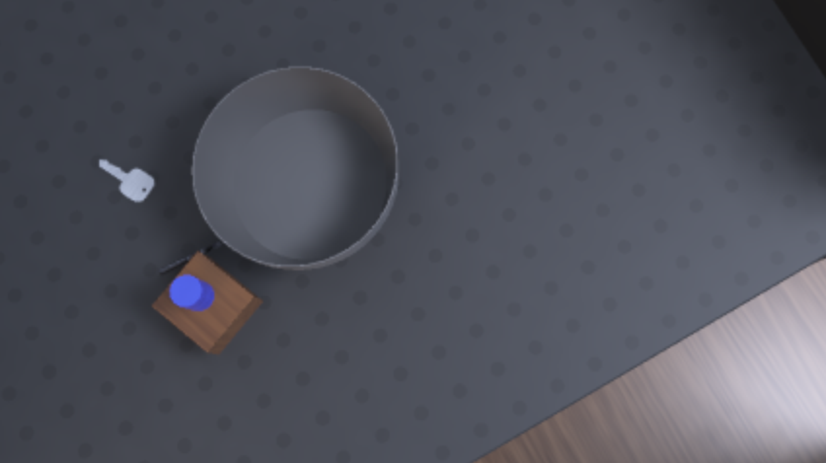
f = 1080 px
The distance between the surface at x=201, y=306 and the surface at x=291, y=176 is 15.2 cm.
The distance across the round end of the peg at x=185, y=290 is 2.6 cm.
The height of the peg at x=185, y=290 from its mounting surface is 4.3 cm.
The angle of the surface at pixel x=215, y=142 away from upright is 8 deg.
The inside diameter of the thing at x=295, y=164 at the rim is 17.6 cm.
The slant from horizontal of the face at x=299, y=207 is 0 deg.
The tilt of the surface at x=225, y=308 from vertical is 88 deg.
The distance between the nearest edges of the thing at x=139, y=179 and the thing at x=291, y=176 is 6.8 cm.
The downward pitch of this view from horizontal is 80 deg.
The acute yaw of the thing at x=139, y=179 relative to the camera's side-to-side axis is 34 deg.
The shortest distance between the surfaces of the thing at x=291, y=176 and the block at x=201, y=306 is 2.4 cm.
